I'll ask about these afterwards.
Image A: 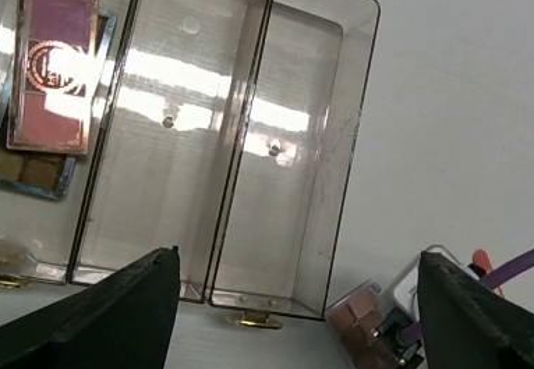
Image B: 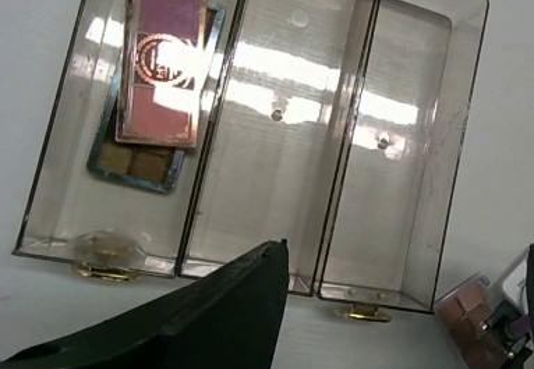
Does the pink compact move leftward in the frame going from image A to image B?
no

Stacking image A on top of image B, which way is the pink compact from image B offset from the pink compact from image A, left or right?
right

